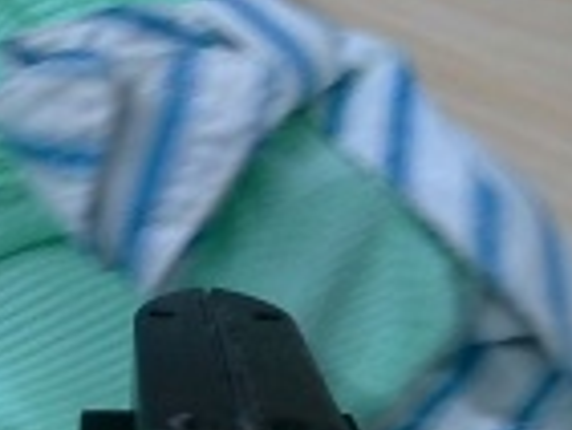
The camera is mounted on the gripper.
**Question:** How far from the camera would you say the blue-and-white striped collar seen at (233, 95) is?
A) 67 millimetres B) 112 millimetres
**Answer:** B

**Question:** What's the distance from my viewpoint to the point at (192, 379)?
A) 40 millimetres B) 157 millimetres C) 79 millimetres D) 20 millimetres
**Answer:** C

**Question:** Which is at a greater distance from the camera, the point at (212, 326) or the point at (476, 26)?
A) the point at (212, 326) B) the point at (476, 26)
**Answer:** B

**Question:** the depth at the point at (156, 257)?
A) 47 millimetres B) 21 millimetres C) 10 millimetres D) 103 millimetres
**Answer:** D

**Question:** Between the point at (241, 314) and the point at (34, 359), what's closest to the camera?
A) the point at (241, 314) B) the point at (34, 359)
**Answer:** A

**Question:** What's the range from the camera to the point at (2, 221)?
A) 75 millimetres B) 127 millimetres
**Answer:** B

